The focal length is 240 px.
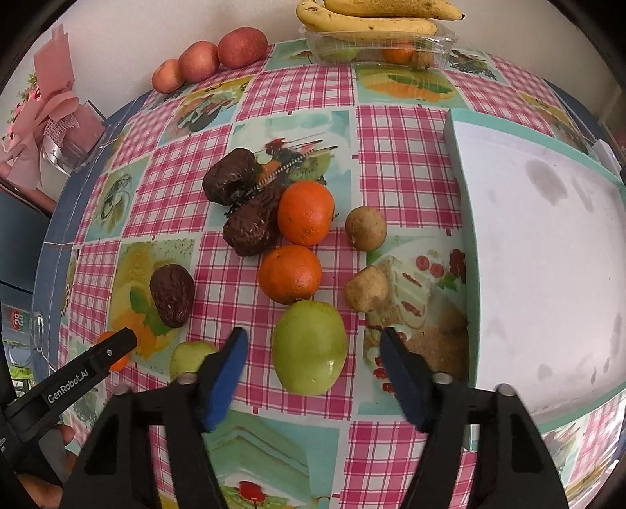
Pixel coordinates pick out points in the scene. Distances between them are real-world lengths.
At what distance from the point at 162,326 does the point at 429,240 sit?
207mm

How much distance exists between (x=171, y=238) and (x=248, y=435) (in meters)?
0.17

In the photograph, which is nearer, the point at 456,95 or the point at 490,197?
the point at 490,197

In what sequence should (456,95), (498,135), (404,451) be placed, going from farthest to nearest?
(456,95), (498,135), (404,451)

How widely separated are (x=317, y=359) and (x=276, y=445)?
7.9 cm

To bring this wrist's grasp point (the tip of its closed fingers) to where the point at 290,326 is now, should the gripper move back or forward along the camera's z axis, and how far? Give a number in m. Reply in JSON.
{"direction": "back", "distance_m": 0.020}

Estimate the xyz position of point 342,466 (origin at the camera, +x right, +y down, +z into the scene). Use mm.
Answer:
(19, 124, 112)

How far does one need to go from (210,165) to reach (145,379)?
202 mm

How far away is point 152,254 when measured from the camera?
182 millimetres

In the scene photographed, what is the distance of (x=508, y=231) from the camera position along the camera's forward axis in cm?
12.7

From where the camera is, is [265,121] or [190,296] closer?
[190,296]

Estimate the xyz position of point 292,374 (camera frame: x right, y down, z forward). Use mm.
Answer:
(-9, 49, 105)

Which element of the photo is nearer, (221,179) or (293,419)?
(293,419)

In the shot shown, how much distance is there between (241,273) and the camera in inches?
6.29

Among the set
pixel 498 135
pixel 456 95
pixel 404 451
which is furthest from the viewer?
pixel 456 95

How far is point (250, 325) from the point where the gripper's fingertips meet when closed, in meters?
0.04

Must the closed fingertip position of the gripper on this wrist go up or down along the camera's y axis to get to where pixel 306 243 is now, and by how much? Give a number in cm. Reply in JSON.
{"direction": "up", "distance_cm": 5.1}

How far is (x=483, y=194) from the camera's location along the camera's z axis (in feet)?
0.45

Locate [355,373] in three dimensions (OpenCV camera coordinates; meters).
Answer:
(0.025, 0.061, 0.129)

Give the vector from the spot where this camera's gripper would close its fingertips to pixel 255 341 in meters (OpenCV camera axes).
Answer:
(-0.037, 0.009, 0.016)

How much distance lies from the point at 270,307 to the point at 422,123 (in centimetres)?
19.2

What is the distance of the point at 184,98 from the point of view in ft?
0.83

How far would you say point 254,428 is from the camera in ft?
0.42

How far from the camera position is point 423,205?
0.488ft

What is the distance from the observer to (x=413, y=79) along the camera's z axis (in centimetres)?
18.2

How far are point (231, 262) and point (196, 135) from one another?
0.17 m

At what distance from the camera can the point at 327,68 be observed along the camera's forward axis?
21.4 centimetres
